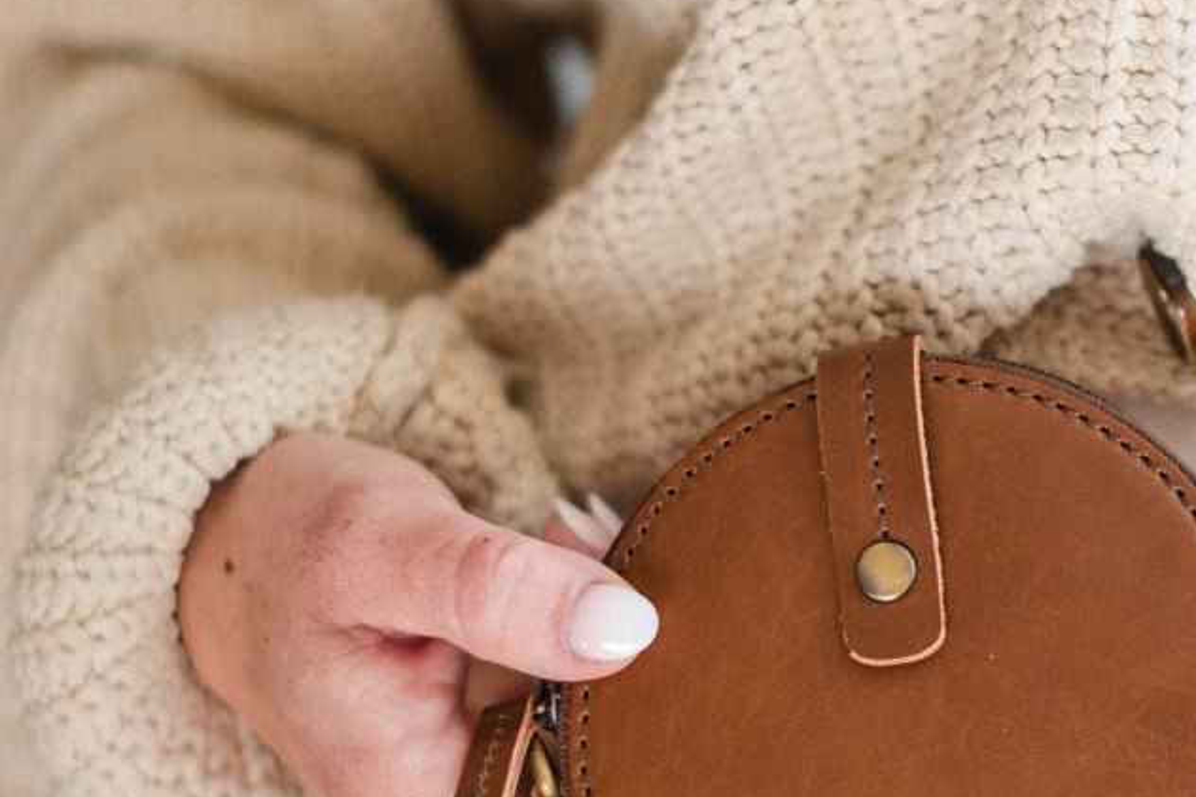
Question: Find the distance between the leather strap tab at pixel (880, 500) and the camera.
A. 52.3 cm
B. 73.6 cm
C. 37.2 cm
Answer: C

Question: Could you figure out which of the brown leather purse at pixel (914, 720) and the point at (589, 430) is farther away?
A. the brown leather purse at pixel (914, 720)
B. the point at (589, 430)
Answer: B

Question: Which lies at a shorter distance from the camera: the point at (299, 16) or the point at (279, 646)?
A. the point at (279, 646)
B. the point at (299, 16)
Answer: A

Question: Distance of the point at (763, 260) from the lens?
A. 89.2 cm
B. 11.2 cm
C. 44.7 cm
D. 22.4 cm
Answer: C

Question: How much distance lies between the leather strap tab at pixel (880, 500) and the point at (763, 260), point to point?
A. 6.5 cm
B. 9.2 cm
Answer: B

Question: I'd like to know the distance between the brown leather purse at pixel (914, 720) and the point at (589, 430).
A. 116.5 cm
B. 25.9 cm
C. 54.9 cm
D. 12.2 cm
Answer: D

